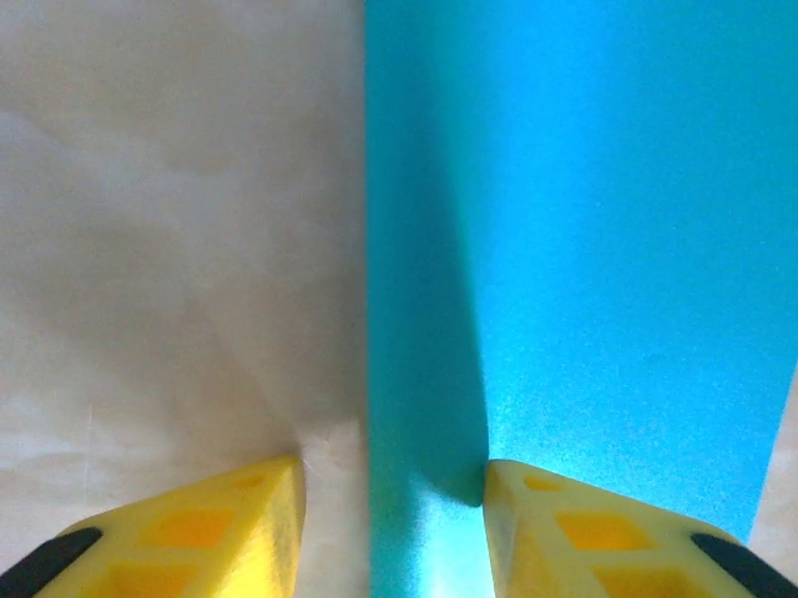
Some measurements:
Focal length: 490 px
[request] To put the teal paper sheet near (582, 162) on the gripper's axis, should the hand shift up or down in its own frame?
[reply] up
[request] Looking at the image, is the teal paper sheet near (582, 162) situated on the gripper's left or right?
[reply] right
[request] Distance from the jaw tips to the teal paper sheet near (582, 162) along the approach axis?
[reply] about 1.7 centimetres
